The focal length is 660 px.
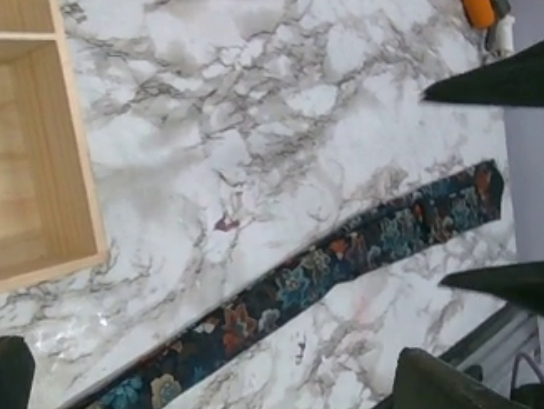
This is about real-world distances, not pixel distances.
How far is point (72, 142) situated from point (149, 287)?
124 mm

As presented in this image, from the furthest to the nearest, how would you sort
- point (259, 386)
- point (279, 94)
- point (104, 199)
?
point (279, 94) → point (259, 386) → point (104, 199)

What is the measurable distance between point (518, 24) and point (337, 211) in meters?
0.484

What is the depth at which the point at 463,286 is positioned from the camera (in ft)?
0.992

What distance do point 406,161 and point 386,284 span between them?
0.440 ft

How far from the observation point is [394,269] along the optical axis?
0.665m

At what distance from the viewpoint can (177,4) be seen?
0.457 metres

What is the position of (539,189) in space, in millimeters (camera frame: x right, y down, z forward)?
(364, -18, 923)

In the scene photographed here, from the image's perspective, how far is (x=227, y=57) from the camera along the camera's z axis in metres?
0.492

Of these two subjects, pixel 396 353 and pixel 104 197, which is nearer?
pixel 104 197

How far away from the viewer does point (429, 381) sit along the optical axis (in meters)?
0.121

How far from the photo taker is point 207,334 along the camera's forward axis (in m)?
0.437

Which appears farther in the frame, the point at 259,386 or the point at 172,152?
the point at 259,386

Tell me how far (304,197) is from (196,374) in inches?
7.58

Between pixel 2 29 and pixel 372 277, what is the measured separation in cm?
40.6

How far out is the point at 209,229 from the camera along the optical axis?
463mm

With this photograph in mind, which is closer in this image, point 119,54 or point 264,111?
point 119,54

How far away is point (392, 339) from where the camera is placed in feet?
2.157

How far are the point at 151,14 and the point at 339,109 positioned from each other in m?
0.222

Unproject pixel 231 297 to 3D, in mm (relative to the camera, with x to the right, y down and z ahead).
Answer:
(-30, 68, 473)

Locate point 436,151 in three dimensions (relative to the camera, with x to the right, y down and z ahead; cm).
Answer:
(18.2, -5.8, 75.5)

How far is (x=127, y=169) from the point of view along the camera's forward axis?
410mm

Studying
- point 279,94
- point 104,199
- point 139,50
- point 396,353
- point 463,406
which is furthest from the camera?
point 396,353
